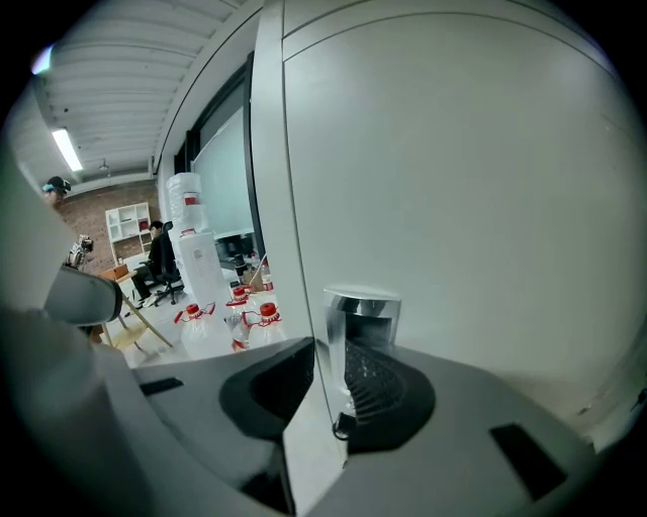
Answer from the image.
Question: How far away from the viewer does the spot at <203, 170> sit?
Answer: approximately 57.6 inches

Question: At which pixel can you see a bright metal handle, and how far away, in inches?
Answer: <361, 314>, 2.7 inches

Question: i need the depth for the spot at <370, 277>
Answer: approximately 2.6 inches

